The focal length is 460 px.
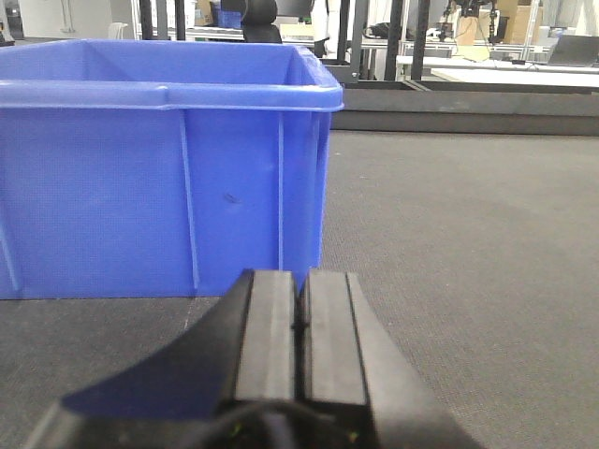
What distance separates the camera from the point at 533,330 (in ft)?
1.167

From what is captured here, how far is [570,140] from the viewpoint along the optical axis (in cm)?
92.8

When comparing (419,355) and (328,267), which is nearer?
(419,355)

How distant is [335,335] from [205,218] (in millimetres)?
265

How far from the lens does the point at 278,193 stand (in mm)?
339

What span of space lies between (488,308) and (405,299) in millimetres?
66

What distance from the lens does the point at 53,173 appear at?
320mm

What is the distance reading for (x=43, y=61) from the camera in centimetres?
54.2

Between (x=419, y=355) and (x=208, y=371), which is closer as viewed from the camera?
(x=208, y=371)

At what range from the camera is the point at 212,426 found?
0.066 metres

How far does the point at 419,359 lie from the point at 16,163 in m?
0.305

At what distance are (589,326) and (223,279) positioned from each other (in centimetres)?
29.0

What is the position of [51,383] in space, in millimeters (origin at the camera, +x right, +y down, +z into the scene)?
(-143, 109, 282)

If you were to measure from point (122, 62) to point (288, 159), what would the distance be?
1.641 feet

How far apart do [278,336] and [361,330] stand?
0.017 meters

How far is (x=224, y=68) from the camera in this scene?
0.729 m

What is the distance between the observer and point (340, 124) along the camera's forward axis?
940 mm

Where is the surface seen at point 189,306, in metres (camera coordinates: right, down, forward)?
(-0.078, 0.080, 0.363)

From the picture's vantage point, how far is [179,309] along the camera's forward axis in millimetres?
359

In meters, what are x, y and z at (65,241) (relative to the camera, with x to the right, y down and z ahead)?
(-0.165, 0.028, 0.344)

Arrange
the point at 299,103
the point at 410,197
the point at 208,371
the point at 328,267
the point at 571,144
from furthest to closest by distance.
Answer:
the point at 571,144
the point at 410,197
the point at 328,267
the point at 299,103
the point at 208,371

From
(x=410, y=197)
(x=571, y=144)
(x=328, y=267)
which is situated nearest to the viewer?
(x=328, y=267)

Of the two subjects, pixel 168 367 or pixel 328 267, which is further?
pixel 328 267
